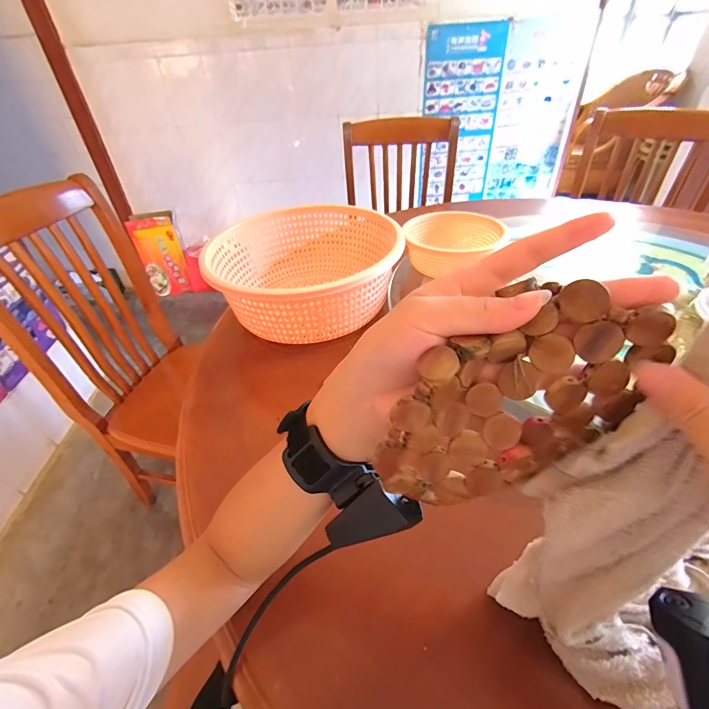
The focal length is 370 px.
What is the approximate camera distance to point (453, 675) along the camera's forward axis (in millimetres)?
275

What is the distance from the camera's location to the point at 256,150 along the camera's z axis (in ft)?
6.666

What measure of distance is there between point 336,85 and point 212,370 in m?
1.905

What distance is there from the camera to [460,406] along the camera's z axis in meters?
0.184

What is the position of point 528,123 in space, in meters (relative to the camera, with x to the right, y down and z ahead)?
(0.916, -1.218, 1.972)

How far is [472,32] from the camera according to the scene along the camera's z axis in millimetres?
1720

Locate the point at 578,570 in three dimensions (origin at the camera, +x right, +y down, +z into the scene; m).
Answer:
(0.135, 0.130, 0.225)

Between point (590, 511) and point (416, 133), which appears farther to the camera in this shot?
point (416, 133)

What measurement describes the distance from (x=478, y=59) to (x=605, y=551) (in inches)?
88.29

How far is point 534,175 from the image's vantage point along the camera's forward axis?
212.1 centimetres

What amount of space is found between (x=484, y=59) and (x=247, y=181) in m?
1.337

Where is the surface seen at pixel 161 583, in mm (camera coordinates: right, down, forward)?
(-131, 155, 254)

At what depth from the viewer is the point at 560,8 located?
1.689 metres

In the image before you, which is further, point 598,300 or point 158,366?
point 158,366

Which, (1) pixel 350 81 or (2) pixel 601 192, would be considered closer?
(2) pixel 601 192

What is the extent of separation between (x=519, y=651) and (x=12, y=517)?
1571mm

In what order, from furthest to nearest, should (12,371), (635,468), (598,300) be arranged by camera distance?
(12,371)
(635,468)
(598,300)

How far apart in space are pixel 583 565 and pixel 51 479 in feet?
5.466

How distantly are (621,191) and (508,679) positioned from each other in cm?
153.7

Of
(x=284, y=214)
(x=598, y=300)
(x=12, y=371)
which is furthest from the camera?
(x=12, y=371)

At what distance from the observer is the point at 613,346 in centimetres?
16.0

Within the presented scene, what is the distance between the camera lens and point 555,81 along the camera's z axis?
6.107 ft

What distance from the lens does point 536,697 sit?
10.47 inches
